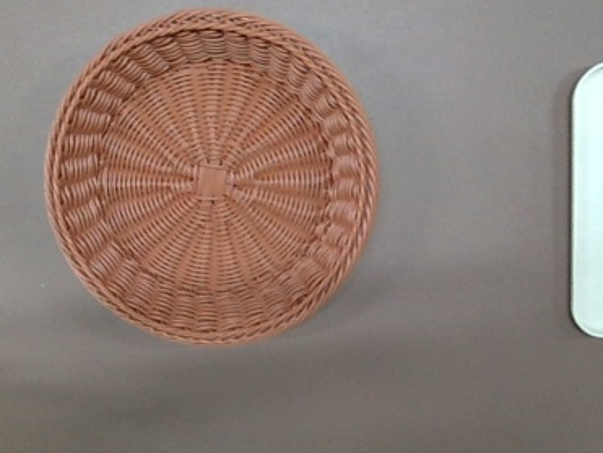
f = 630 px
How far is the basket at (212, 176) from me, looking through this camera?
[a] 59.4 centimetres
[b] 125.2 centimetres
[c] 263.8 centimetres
a
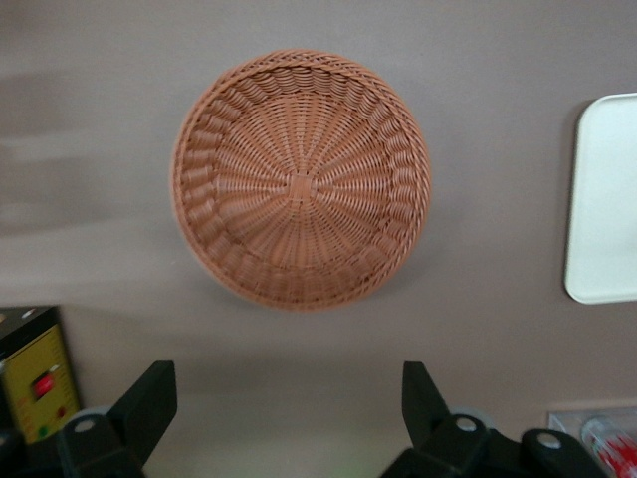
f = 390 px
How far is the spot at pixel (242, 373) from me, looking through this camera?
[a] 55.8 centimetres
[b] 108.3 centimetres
a
